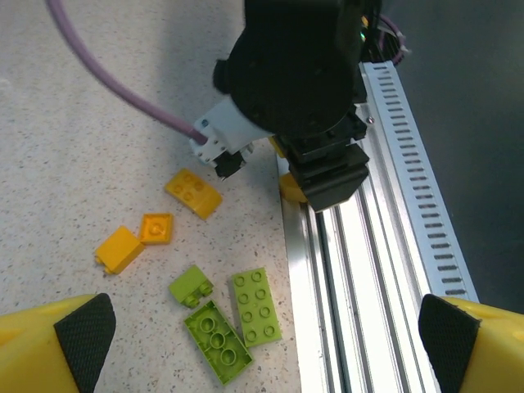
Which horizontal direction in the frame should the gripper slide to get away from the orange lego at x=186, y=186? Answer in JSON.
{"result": "right"}

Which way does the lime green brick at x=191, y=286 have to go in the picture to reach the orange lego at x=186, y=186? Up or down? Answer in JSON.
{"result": "up"}

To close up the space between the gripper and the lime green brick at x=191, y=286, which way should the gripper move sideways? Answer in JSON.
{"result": "left"}

